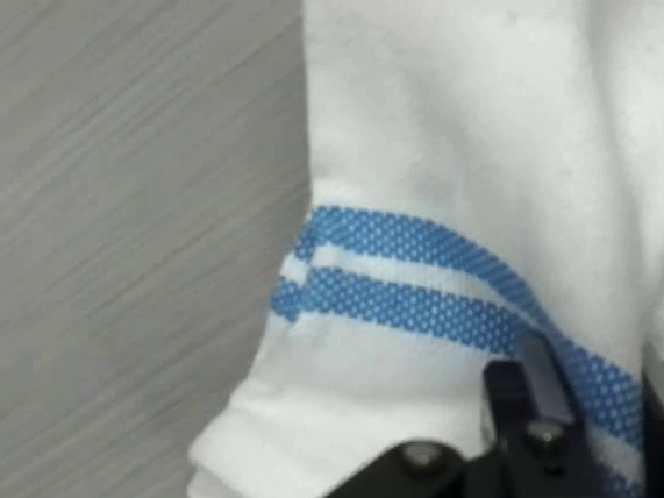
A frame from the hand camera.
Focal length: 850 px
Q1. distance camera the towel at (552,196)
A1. 14.7 cm

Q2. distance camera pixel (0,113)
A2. 23.5 cm

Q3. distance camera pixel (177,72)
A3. 22.1 cm

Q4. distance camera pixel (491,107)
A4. 15.2 cm

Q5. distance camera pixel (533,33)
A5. 14.9 cm

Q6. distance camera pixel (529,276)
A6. 15.5 cm

